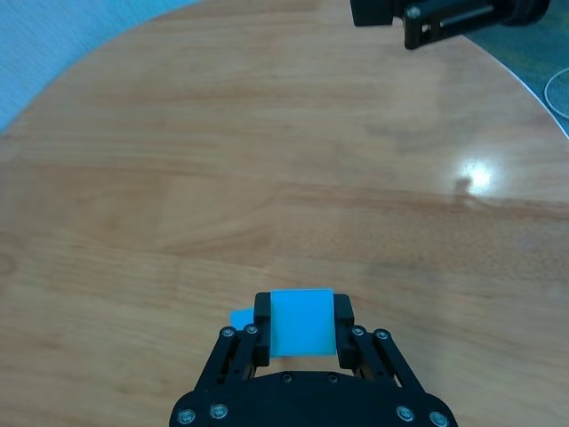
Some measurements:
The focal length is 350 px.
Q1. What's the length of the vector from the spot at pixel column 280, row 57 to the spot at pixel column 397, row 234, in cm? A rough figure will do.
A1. My estimate is 21 centimetres.

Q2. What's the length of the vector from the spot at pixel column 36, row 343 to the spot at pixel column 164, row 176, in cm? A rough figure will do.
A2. My estimate is 18 centimetres.

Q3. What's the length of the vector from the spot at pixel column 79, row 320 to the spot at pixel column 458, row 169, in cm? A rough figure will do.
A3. My estimate is 34 centimetres.

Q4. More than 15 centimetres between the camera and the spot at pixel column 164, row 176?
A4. yep

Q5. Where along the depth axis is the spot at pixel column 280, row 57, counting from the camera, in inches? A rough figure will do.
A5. The depth is 14 inches.

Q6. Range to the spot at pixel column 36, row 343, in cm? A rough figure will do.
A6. Looks like 30 centimetres.

